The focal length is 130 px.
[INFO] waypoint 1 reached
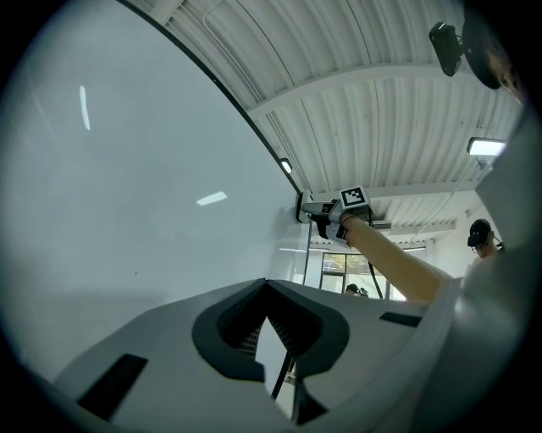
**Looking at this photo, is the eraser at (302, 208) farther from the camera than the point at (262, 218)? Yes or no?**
yes

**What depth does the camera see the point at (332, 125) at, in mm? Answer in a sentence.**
The point at (332, 125) appears at a camera distance of 1224 mm.

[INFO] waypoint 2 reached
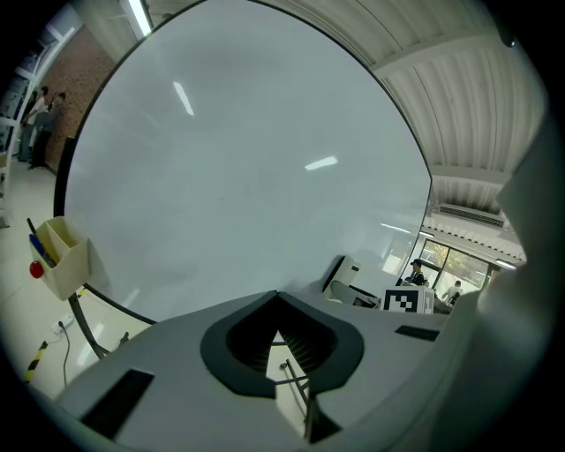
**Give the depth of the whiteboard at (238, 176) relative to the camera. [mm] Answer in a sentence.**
The range from the camera to the whiteboard at (238, 176) is 231 mm.

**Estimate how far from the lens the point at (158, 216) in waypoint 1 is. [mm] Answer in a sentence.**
From where the picture was taken, the point at (158, 216) in waypoint 1 is about 129 mm away.

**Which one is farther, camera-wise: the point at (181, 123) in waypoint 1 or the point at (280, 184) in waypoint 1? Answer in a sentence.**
Of the point at (181, 123) in waypoint 1 and the point at (280, 184) in waypoint 1, the one with the larger depth is the point at (280, 184) in waypoint 1.

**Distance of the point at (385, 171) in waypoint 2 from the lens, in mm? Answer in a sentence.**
The point at (385, 171) in waypoint 2 is at a depth of 338 mm.

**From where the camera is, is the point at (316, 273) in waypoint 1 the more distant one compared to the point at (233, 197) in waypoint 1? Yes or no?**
yes

